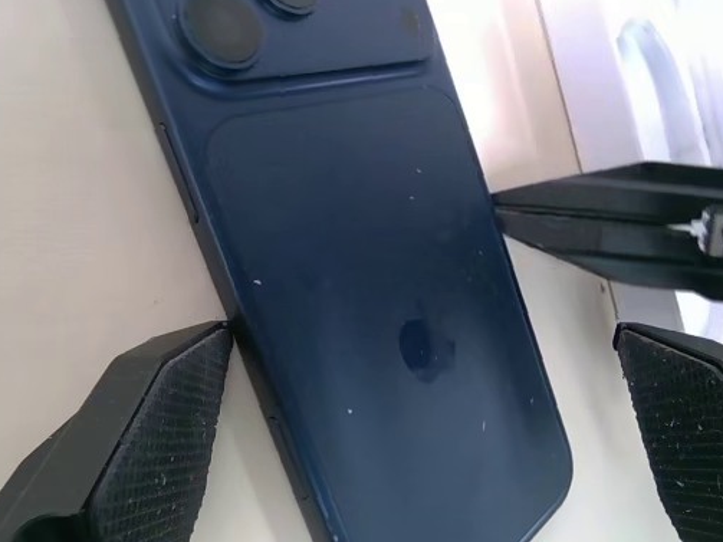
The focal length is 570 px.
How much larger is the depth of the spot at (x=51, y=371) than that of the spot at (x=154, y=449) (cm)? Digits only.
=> 2.2
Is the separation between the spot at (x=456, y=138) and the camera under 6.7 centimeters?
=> no
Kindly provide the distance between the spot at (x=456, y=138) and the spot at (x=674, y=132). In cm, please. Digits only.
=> 13.7
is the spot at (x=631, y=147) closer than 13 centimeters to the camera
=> no
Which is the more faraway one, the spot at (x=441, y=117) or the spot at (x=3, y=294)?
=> spot at (x=441, y=117)
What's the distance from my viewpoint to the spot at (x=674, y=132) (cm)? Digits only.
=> 22.5
